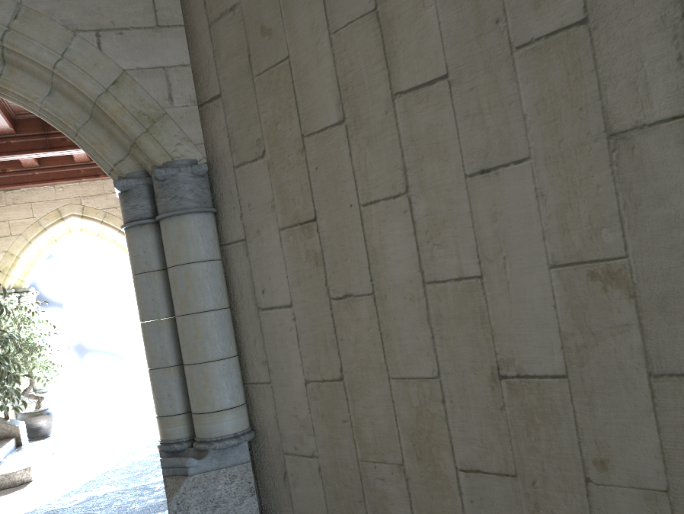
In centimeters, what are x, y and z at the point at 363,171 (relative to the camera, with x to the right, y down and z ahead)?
(8, -33, 261)

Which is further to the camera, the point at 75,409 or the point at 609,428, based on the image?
the point at 75,409

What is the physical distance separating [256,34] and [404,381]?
5.31 ft

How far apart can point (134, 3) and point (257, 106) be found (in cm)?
79

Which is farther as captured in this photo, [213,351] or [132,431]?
[132,431]

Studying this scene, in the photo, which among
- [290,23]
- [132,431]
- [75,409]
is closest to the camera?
[290,23]

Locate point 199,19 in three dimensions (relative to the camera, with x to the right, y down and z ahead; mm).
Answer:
(-671, -1119, 3273)

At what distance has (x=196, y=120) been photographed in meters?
3.22

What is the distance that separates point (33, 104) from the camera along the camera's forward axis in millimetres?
3222

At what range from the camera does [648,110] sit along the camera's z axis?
72.7 inches

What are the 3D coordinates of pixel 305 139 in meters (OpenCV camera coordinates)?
(-0.15, -0.48, 2.82)

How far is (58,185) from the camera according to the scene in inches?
335

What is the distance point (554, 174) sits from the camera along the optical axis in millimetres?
2051

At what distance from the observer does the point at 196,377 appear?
3.11 m

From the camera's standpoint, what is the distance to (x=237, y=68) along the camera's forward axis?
310cm

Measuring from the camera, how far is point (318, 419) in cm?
291

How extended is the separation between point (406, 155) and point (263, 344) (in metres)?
1.20

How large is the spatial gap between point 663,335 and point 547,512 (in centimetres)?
71

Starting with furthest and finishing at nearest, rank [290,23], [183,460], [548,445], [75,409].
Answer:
[75,409], [183,460], [290,23], [548,445]

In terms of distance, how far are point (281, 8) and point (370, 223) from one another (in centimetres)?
100

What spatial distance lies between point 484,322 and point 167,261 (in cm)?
160

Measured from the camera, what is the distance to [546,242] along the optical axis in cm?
209

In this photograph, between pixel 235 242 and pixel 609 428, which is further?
pixel 235 242
